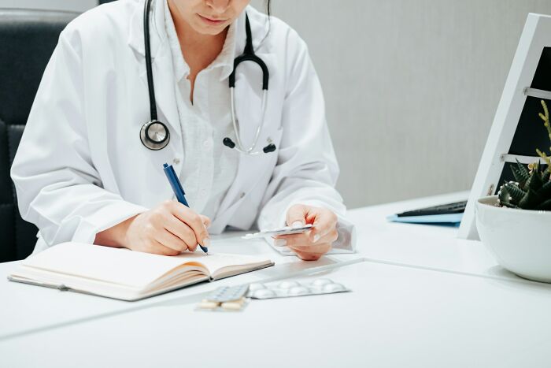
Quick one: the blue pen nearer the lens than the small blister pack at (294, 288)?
No.
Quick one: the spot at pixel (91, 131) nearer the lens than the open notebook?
No.
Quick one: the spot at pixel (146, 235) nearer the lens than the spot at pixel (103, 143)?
Yes.
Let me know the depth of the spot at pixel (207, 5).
119.6 cm.
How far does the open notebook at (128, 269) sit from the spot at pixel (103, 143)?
30.9 cm.
